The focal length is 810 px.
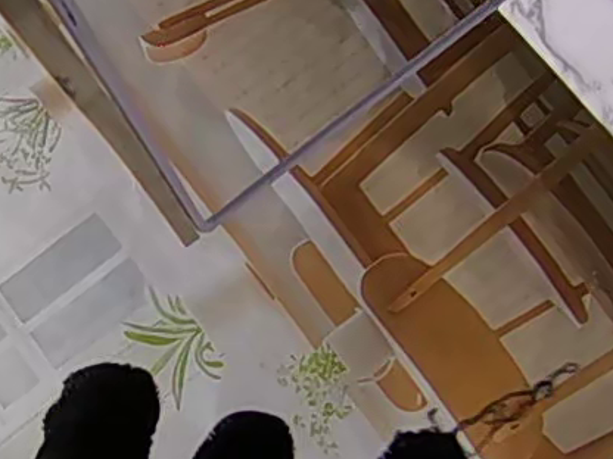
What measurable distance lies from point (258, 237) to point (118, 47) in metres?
0.19

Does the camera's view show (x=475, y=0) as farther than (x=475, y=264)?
Yes

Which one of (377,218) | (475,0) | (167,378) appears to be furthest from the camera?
(475,0)

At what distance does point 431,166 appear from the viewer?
0.63 metres

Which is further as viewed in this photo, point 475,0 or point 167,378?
point 475,0

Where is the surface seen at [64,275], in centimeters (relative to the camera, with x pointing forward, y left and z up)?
(58.8, 18.1, -3.3)

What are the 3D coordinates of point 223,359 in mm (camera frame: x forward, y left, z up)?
(586, 60, -95)

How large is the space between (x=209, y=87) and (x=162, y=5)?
0.08 m

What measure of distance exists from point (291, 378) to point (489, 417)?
14.3cm

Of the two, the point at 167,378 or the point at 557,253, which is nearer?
the point at 167,378

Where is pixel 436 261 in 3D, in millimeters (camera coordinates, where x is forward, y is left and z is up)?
(618, -90, -26)

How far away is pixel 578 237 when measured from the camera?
0.62 m

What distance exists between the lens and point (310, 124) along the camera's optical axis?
2.080 feet

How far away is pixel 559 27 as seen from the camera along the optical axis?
39.8cm

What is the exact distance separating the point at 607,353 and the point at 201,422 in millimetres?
289

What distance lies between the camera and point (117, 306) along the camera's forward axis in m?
0.58

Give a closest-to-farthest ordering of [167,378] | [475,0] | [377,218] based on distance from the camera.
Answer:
[167,378] < [377,218] < [475,0]

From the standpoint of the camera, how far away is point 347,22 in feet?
2.15

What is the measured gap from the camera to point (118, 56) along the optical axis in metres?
0.64

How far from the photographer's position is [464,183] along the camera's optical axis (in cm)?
62.9

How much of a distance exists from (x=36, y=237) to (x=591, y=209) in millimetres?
398

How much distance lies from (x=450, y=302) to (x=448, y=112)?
137mm

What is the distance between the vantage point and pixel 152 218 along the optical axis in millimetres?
604
